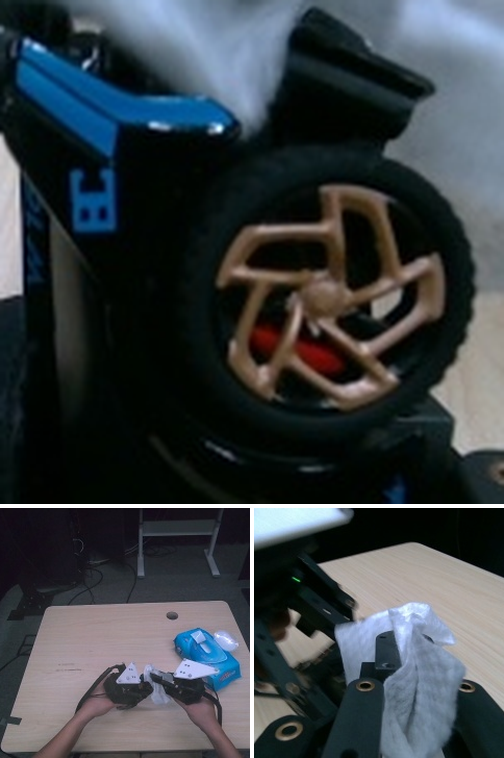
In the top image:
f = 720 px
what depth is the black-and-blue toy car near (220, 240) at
2.4 inches.
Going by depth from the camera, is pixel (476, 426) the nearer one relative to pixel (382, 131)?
No.
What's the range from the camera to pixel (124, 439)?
2.8 inches.
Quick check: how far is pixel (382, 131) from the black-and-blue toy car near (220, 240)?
0.8 inches.
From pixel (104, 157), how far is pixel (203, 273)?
0.5 inches.
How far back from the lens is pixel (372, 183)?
2.6 inches.
